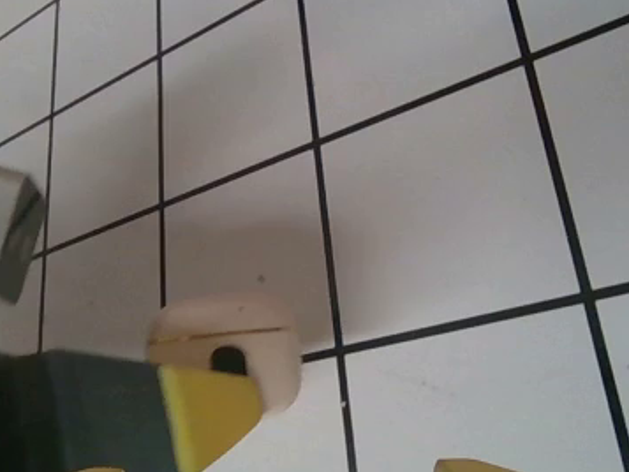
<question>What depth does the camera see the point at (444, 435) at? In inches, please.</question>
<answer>10.3 inches</answer>
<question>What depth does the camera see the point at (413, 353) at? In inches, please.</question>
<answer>10.9 inches</answer>
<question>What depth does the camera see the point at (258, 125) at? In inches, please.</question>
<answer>14.0 inches</answer>
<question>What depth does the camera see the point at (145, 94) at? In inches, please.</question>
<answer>16.3 inches</answer>
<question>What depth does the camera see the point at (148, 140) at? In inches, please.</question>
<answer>15.7 inches</answer>
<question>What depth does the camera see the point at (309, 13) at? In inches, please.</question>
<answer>14.1 inches</answer>
